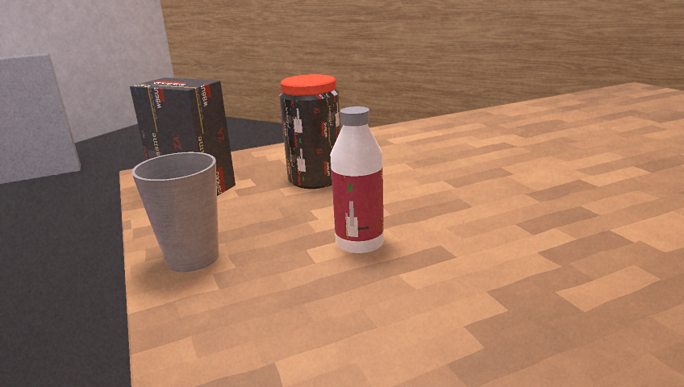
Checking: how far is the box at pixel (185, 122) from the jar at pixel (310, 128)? My estimate is 16.6 cm.
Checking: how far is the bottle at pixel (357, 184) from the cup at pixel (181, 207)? My estimate is 17.8 cm.
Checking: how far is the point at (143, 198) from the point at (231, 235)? My estimate is 13.2 cm.
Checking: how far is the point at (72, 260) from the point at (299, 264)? My estimate is 202.7 cm.
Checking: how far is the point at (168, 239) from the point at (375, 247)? My estimate is 22.0 cm.
